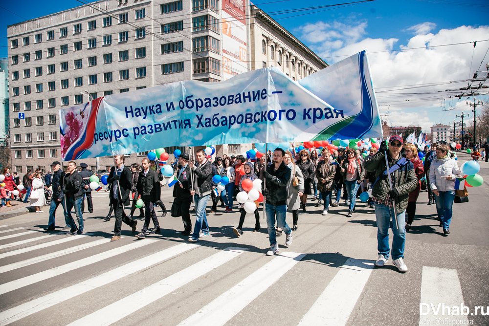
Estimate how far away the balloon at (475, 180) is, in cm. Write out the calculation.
Edges: (466, 180), (483, 180)
True size ~ 35.4 cm
Apparent size = 483 - 466 = 17 px
Focal length ~ 310 px
Distance = focal length * true size / apparent size = 310 * 35.4 / 17 = 645.5 cm
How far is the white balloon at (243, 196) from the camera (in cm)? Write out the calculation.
Edges: (242, 191), (242, 203)
True size ~ 22.6 cm
Apparent size = 203 - 191 = 12 px
Distance = focal length * true size / apparent size = 310 * 22.6 / 12 = 583.8 cm
